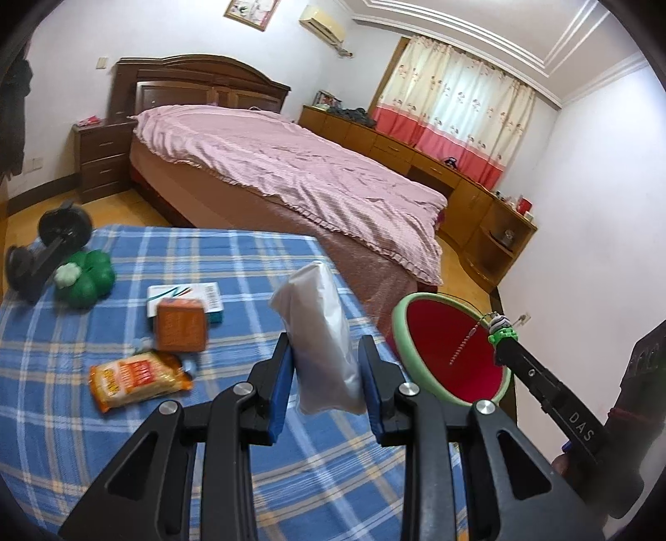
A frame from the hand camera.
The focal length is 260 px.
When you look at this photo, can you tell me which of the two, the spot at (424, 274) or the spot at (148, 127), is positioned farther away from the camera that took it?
spot at (148, 127)
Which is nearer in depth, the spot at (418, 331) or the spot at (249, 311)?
spot at (249, 311)
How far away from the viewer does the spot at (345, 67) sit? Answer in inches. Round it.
112
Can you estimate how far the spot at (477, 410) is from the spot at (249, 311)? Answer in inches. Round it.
11
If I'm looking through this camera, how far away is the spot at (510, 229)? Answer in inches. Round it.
80
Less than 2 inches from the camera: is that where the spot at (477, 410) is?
no
